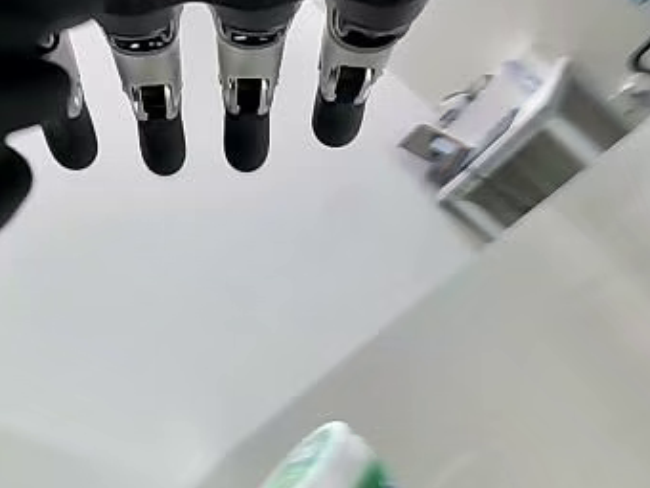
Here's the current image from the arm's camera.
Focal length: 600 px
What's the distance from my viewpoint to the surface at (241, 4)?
8.1 cm
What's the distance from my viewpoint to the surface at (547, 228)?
60.8 cm
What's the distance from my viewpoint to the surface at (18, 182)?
6.2 cm
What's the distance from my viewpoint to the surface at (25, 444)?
77.4 cm
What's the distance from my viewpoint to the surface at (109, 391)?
88.3 cm
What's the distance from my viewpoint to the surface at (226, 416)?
97.8 cm
